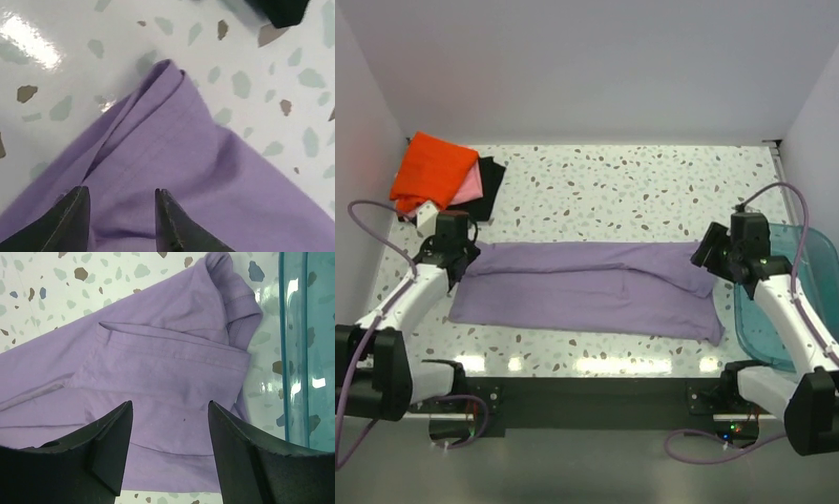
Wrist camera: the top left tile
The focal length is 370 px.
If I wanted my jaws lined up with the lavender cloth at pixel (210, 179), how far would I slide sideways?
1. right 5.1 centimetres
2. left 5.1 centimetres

1

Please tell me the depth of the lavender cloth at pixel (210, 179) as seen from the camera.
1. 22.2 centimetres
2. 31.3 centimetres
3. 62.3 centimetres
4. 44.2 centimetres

1

